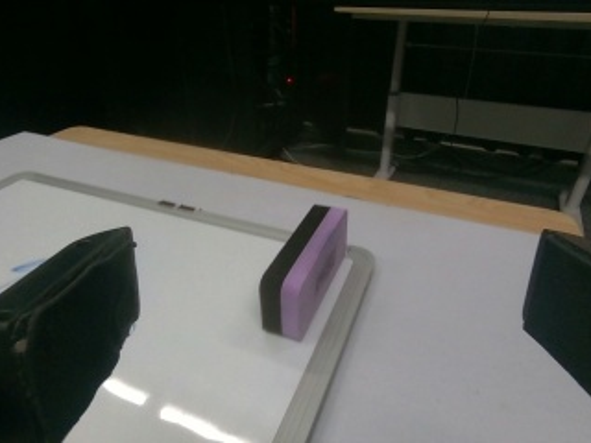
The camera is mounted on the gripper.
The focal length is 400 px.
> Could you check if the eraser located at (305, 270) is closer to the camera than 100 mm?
No.
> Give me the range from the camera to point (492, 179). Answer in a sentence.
The camera's distance to point (492, 179) comes out to 1915 mm.
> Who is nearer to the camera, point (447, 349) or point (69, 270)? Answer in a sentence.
In this photo, of point (447, 349) and point (69, 270), the one closer to the camera is point (69, 270).
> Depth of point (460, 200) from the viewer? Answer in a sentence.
The picture puts point (460, 200) at a depth of 499 mm.
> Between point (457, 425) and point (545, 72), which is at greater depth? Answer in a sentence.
Between point (457, 425) and point (545, 72), the one lying at greater depth is point (545, 72).
